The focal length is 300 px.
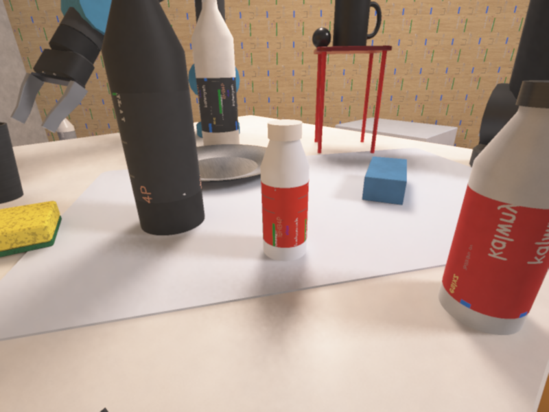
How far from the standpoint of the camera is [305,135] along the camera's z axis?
83.9 centimetres

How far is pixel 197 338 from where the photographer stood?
0.689 ft

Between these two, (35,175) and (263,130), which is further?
(263,130)

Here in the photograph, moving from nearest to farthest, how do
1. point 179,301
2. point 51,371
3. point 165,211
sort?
1. point 51,371
2. point 179,301
3. point 165,211

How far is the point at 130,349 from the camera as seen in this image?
203 millimetres

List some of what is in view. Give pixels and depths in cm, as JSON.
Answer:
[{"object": "bottle", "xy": [215, 77], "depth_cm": 63.8}, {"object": "ball", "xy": [321, 37], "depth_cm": 61.0}, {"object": "mug", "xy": [353, 22], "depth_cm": 59.2}]

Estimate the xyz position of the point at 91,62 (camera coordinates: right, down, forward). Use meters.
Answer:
(-0.350, -0.275, 0.576)

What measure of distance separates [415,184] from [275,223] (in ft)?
0.99

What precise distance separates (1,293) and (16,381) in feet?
0.35

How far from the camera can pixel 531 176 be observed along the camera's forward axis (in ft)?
0.55

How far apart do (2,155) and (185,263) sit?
1.123 feet

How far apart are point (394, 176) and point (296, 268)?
215 millimetres

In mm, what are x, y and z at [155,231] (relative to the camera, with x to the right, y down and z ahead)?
(-133, 28, 336)

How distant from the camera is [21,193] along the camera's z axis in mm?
456

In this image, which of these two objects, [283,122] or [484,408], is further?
[283,122]

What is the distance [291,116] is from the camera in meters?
2.81

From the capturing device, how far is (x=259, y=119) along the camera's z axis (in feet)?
3.69

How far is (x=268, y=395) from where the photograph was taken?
0.17 meters
